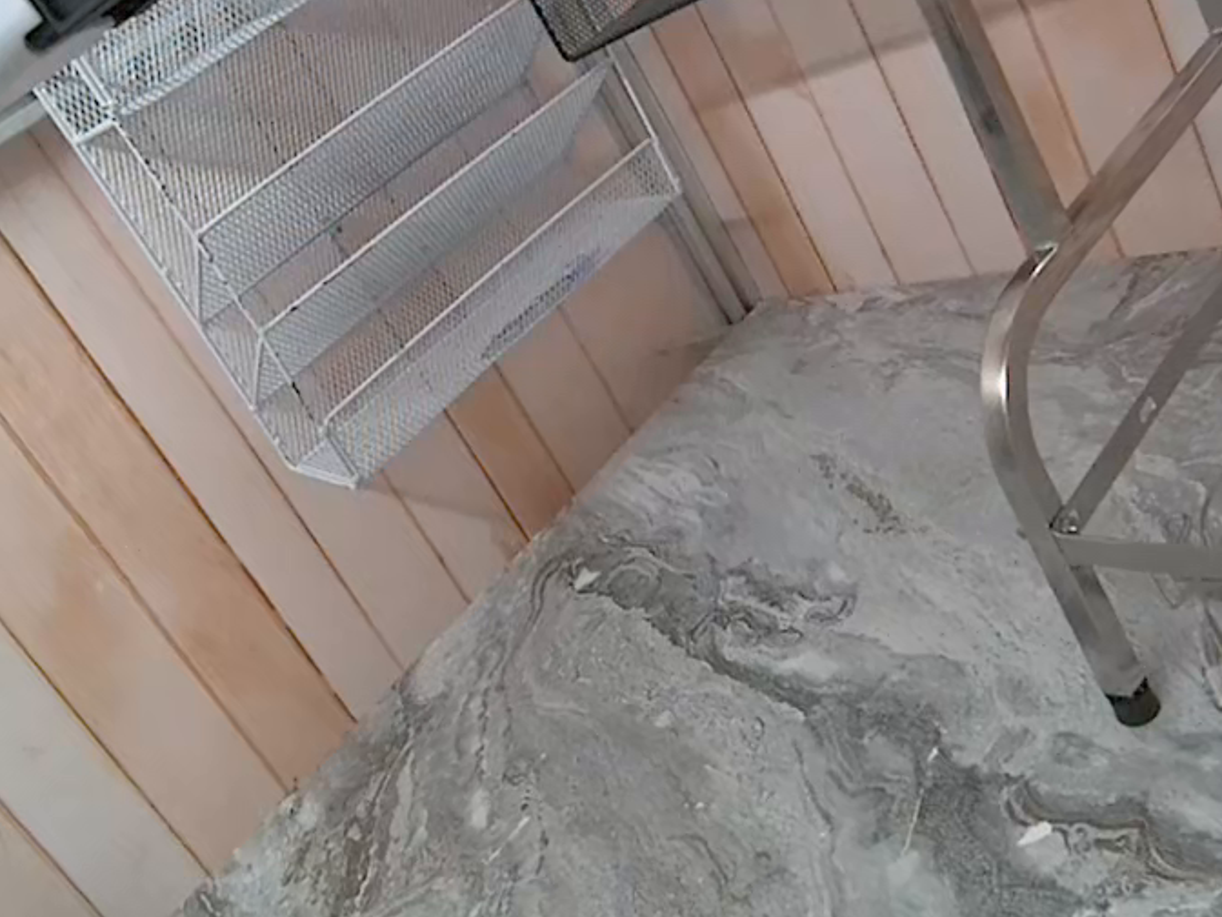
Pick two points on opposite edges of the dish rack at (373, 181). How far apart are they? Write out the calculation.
Real span: about 30.9 cm
Edge pixels: (180, 301), (542, 27)
Apparent span = sqrt((542 - 180)^2 + (301 - 27)^2) = 454 px
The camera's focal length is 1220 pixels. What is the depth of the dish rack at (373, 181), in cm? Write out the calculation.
Distance from the camera = focal length * real span / apparent span = 1220 * 30.9 / 454 = 83.0 cm
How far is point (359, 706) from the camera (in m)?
0.928
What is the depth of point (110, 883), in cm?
83.7
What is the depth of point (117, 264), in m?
0.842
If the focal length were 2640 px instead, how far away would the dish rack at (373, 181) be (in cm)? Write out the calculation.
Distance from the camera = focal length * real span / apparent span = 2640 * 30.9 / 454 = 179.7 cm
